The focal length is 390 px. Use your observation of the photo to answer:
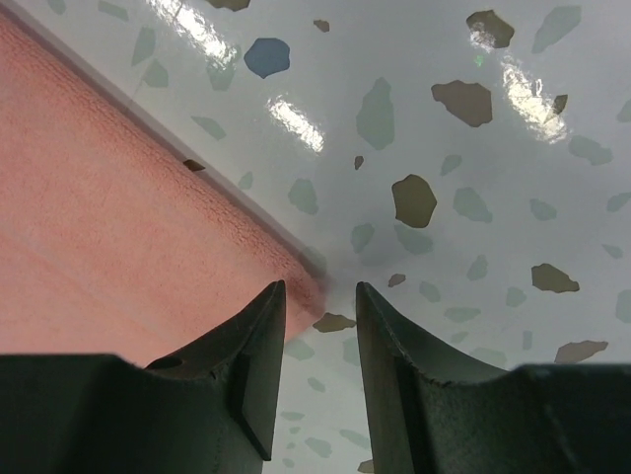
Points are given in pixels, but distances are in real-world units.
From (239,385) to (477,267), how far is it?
11.3cm

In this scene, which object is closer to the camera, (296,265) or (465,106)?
(465,106)

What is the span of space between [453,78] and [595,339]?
0.121 metres

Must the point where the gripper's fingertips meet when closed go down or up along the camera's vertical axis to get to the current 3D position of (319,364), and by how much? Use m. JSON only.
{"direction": "down", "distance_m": 0.044}

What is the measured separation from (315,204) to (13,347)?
22.8 centimetres

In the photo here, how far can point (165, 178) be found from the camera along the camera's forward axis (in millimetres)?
150

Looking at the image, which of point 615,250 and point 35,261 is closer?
point 615,250

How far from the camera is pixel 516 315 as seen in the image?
0.159 metres

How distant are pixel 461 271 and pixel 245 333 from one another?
0.096 m

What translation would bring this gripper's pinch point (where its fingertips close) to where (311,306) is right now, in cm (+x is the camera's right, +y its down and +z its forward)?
(-0.4, 1.1, 2.7)

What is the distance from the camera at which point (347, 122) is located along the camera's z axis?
0.436 ft

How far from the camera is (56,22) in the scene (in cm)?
13.4

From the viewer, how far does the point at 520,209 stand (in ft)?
0.447

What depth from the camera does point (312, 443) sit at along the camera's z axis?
23.3 cm

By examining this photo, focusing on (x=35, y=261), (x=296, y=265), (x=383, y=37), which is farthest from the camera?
(x=35, y=261)

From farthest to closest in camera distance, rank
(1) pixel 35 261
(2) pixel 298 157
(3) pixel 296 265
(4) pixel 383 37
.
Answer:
(1) pixel 35 261 > (3) pixel 296 265 > (2) pixel 298 157 > (4) pixel 383 37

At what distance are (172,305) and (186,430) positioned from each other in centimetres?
14.6

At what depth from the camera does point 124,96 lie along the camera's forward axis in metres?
0.143

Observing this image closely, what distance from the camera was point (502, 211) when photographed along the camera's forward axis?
138 millimetres

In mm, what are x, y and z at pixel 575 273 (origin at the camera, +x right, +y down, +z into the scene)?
(95, 11, 144)

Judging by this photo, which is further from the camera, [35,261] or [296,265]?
[35,261]

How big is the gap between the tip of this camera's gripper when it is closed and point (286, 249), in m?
0.026

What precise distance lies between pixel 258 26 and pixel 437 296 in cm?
12.0

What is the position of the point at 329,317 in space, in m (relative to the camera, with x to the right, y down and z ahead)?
(0.003, 0.034, 0.179)

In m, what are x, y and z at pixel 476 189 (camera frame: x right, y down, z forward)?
(0.054, -0.019, 0.136)

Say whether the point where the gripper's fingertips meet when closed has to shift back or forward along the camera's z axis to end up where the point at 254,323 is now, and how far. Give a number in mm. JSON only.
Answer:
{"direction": "back", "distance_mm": 51}

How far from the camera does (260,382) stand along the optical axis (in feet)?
0.293
